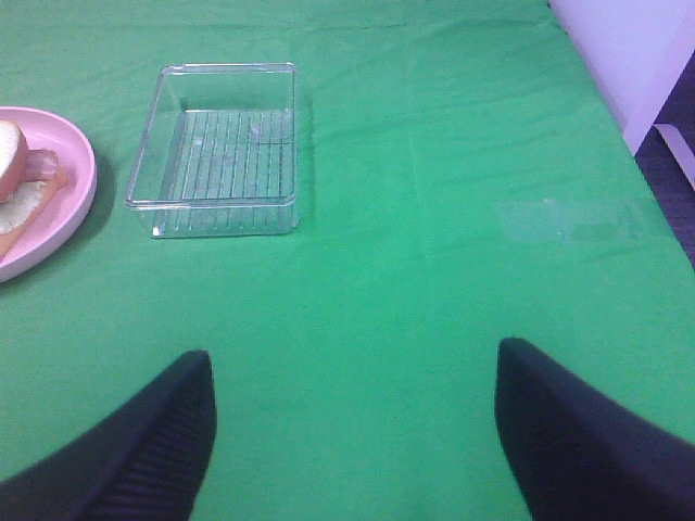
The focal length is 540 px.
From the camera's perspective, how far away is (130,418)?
8.8 cm

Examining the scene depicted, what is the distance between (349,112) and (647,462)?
514 millimetres

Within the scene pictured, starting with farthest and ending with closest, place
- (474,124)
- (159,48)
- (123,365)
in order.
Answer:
1. (159,48)
2. (474,124)
3. (123,365)

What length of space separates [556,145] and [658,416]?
270mm

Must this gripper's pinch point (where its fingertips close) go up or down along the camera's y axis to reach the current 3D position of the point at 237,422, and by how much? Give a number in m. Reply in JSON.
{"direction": "down", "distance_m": 0.086}

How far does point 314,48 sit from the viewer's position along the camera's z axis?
0.629 m

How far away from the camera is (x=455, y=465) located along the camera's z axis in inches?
13.31

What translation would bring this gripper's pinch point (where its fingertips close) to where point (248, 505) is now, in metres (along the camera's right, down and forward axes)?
(-0.059, 0.124, 0.201)

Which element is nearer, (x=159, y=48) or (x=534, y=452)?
(x=534, y=452)

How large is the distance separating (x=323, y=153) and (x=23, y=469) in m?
0.337

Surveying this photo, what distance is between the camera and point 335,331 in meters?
0.396

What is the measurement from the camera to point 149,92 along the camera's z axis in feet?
1.863

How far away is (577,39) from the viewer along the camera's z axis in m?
0.679

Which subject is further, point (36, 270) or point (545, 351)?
point (36, 270)

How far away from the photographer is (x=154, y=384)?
10.0cm

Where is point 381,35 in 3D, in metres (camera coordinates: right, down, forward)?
(0.040, -0.246, 0.650)

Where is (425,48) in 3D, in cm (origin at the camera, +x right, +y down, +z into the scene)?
(9.0, -22.5, 63.4)

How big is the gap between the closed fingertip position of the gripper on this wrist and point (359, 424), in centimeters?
24.8

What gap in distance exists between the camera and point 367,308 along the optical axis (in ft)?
1.340

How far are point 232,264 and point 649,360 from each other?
1.034 feet

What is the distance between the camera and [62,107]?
54.8 cm

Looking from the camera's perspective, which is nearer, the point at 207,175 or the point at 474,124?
the point at 207,175

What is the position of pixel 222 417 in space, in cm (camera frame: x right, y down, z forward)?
(-8.2, 11.4, 35.5)

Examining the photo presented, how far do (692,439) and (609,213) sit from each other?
7.74 inches

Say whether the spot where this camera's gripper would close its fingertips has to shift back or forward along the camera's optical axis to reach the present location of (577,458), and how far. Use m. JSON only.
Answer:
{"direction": "back", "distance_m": 0.036}

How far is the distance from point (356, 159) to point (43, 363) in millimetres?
304

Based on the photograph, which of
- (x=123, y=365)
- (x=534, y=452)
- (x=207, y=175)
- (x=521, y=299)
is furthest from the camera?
(x=207, y=175)
